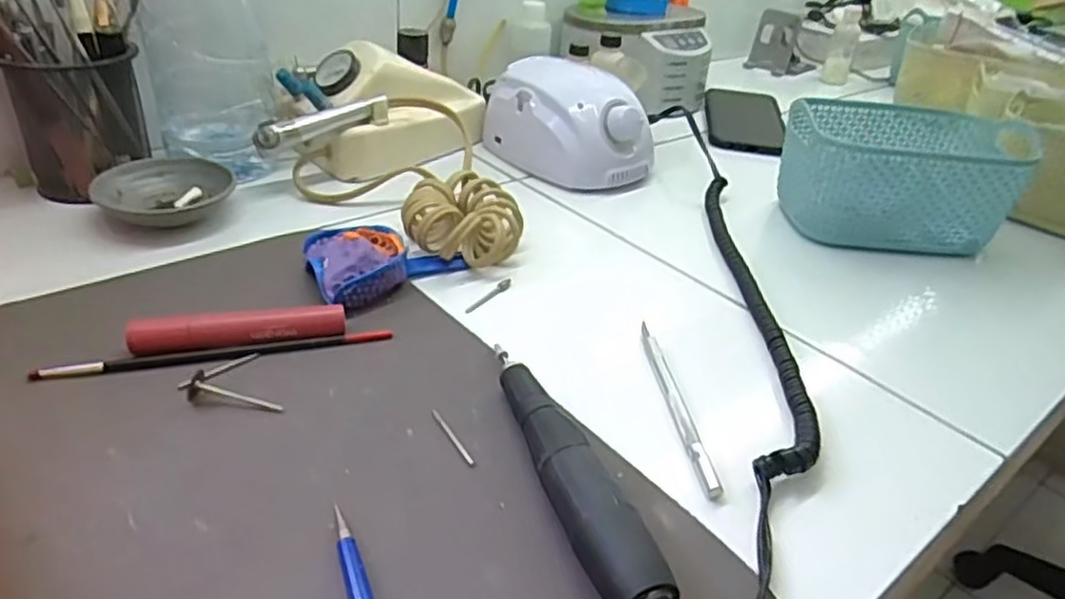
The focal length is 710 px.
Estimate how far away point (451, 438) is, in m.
0.333
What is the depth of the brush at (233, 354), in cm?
37.2
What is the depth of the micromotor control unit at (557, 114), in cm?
62.7
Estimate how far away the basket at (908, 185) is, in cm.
57.1
